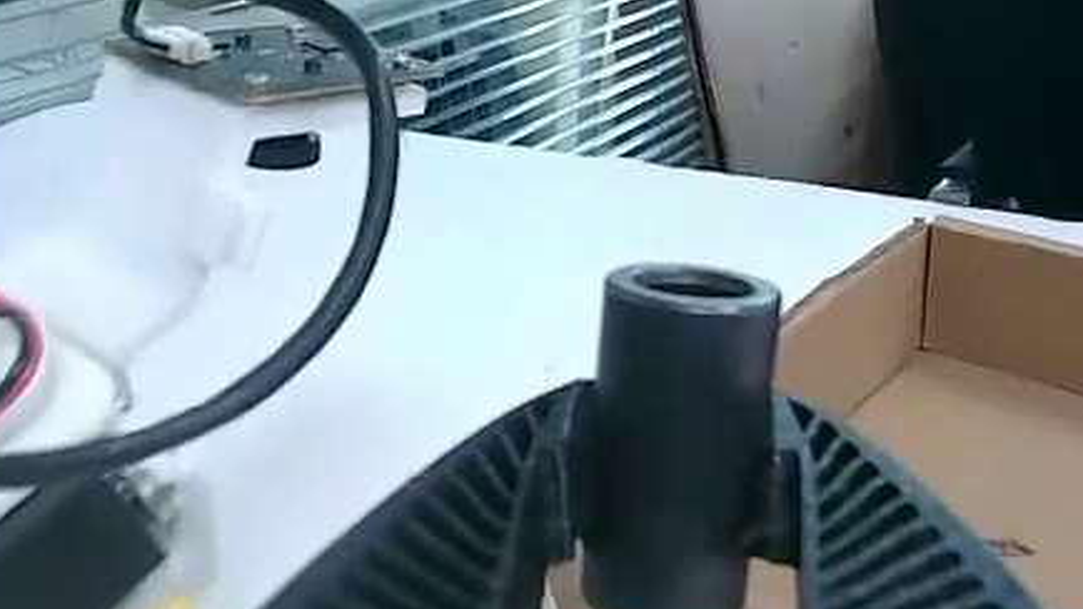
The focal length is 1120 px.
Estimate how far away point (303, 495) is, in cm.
31.6
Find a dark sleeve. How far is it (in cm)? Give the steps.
Position in the image: (684, 363)
Opposite edges: (591, 443), (775, 455)
Apparent span = sqrt((775 - 591)^2 + (455 - 443)^2) = 184 px
Actual span: about 2.0 cm
Depth = focal length * actual span / apparent span = 1120 * 2.0 / 184 = 12.2 cm
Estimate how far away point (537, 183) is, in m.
0.541
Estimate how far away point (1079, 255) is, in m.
0.293
